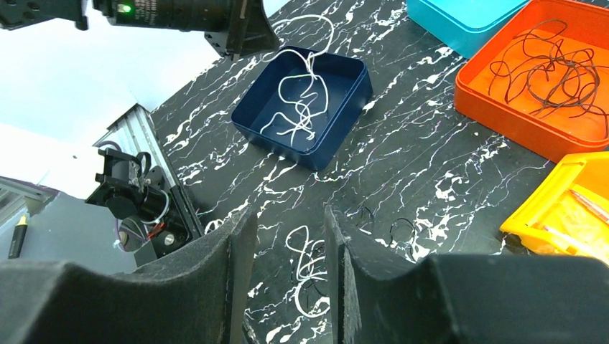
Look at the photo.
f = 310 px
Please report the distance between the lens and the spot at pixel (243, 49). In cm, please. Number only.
37.8
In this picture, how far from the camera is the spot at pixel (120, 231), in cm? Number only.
59.0
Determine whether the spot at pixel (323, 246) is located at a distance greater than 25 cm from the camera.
yep
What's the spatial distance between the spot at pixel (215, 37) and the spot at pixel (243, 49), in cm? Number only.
3.7
